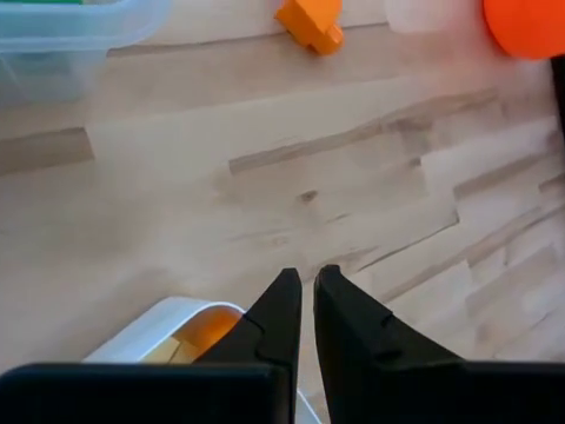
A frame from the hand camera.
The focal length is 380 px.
(1) Work out how far pixel (15,264) is from pixel (143,352). Give it in inches. Digits only.
Solution: 4.3
(2) Work out how far pixel (454,172) is from pixel (416,344). Give it in inches. Digits only.
Solution: 17.0
(3) Work out how far pixel (148,139) is from pixel (519,189). Give it in inches. Digits only.
Solution: 19.1
(4) Could you check if pixel (148,139) is closer to the camera than 5 inches?
Solution: No.
(5) What's the camera's distance to pixel (50,359), in inches? Digits only.
Solution: 9.4
(6) Which of pixel (143,352) or pixel (416,344) is the shorter distance from the camera?
Solution: pixel (416,344)
(7) Is pixel (15,264) nearer the camera than pixel (519,189), or is it the reverse?
Solution: pixel (15,264)
(8) How far into the scene is pixel (454,172), counting from the camera, in inches? Digits only.
Solution: 17.8
